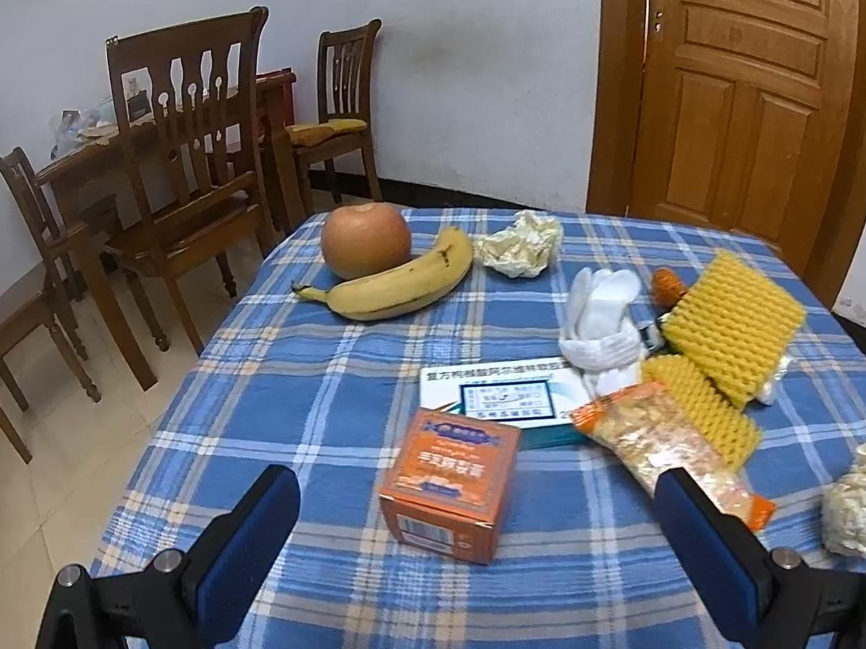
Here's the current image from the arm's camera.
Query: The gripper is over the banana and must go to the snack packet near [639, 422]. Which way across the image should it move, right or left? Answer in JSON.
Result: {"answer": "right"}
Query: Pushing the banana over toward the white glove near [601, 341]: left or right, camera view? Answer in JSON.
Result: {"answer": "right"}
